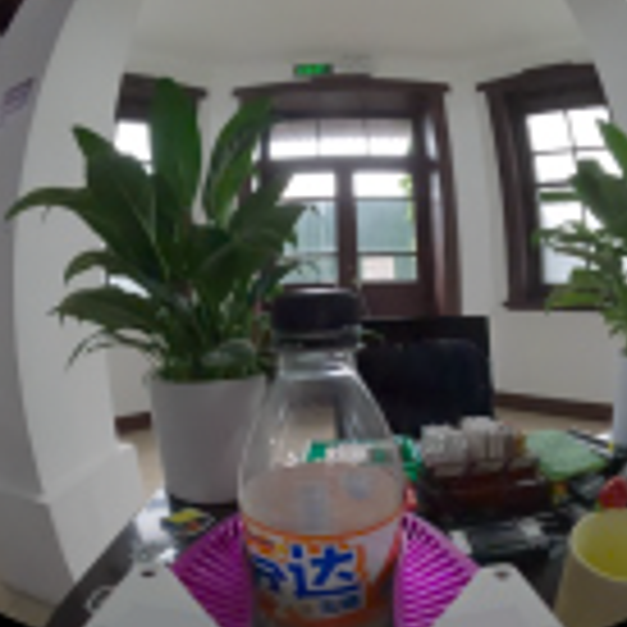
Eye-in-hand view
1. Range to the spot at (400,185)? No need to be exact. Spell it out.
Three hundred sixty-four centimetres
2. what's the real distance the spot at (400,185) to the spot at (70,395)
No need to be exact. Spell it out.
Three hundred thirty-five centimetres
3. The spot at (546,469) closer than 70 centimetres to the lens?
Yes
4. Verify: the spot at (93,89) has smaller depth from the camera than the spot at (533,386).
Yes
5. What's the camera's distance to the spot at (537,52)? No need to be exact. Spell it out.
Two hundred fifty-two centimetres
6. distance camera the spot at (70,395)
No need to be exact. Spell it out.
One hundred eleven centimetres
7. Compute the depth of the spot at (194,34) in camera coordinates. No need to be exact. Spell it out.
Two hundred fifty-nine centimetres
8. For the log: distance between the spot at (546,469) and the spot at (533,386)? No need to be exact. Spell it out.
Three hundred one centimetres
